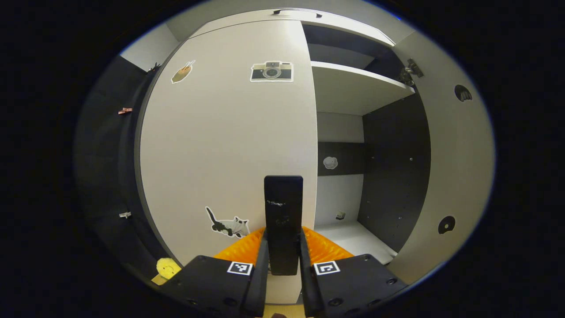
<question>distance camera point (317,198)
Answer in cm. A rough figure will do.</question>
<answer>43 cm</answer>
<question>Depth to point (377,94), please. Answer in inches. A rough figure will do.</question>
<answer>9 in</answer>
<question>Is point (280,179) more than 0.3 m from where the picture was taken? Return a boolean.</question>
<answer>false</answer>
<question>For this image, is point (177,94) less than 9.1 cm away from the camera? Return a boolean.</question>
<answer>false</answer>
